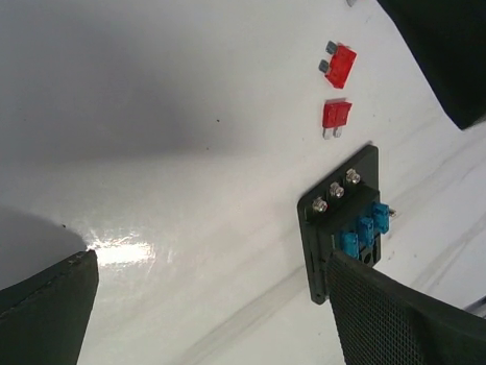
Operator: How far must I translate sideways so my jaws align with the tiny blue fuse seen at (367,235)?
Robot: right by 94 millimetres
Operator: How far must I translate sideways so my jaws align with the red fuse seen at (337,110)?
Robot: right by 72 millimetres
Operator: Going 40 millimetres along the direction the fingers point: short of the red fuse seen at (337,110) still? Reply YES or NO.
Robot: YES
Operator: Looking at this photo, what's the depth of the tiny blue fuse seen at (367,235)?
Robot: 227 millimetres
